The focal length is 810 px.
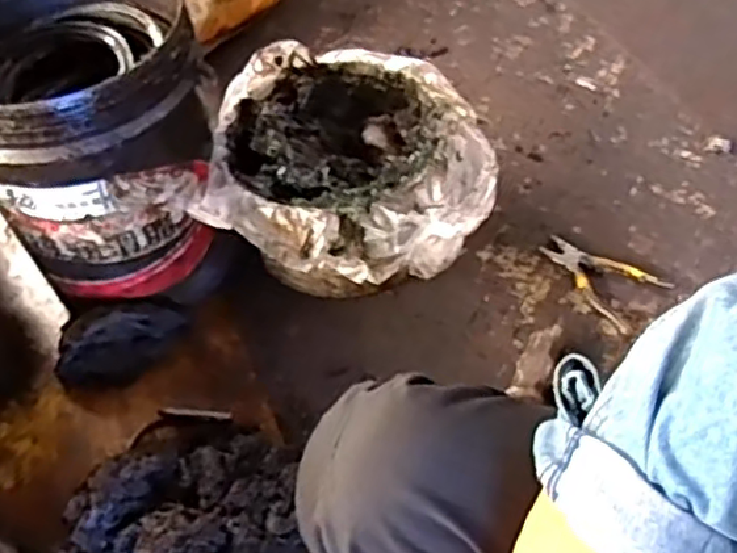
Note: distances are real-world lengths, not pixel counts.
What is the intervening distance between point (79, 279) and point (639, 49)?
995 millimetres

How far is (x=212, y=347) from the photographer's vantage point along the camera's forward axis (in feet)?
3.542

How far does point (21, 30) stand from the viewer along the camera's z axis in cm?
102.4

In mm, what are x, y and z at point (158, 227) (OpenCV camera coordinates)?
(-249, -58, 1000)

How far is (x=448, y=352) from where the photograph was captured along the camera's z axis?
104.3 cm

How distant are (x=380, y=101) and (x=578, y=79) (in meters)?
0.413

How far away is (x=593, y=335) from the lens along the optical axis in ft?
3.409

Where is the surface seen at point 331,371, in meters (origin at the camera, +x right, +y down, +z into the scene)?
(-0.045, 0.120, 1.039)

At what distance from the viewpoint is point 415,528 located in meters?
0.427

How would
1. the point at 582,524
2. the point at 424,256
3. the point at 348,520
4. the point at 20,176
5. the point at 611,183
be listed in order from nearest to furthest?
the point at 582,524 → the point at 348,520 → the point at 20,176 → the point at 424,256 → the point at 611,183

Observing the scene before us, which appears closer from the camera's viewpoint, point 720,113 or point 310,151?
point 310,151

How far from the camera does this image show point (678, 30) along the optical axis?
1439 mm

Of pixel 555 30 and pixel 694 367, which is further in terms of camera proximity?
pixel 555 30

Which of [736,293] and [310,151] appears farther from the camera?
[310,151]

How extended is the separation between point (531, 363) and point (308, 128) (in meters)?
0.432

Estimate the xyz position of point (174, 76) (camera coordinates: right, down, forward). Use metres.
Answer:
(-0.205, -0.213, 0.887)

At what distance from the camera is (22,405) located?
1.056 m

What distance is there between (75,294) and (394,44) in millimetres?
735

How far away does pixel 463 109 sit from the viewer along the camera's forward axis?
106.2 centimetres

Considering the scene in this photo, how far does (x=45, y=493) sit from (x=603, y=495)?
0.781 meters

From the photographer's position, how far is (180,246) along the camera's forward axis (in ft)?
3.406

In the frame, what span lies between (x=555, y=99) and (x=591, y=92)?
0.064m

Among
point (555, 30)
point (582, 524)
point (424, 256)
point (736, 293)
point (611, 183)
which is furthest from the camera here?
point (555, 30)
